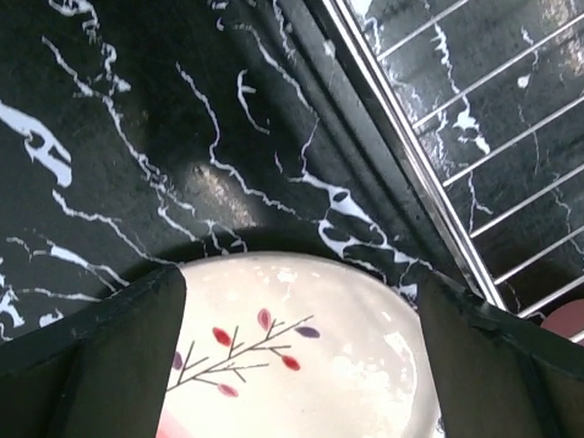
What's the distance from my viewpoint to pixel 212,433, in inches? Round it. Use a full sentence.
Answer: Pixel 212,433 is at a depth of 10in.
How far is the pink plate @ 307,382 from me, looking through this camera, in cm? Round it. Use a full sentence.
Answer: The depth of the pink plate @ 307,382 is 26cm.
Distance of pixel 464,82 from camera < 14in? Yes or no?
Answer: Yes.
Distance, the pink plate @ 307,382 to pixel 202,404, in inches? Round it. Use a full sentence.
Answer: The estimated distance from pixel 202,404 to the pink plate @ 307,382 is 2in.
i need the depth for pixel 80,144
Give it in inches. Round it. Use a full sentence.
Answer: Looking through the camera, pixel 80,144 is about 8in away.
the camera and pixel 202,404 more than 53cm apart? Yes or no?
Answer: No.
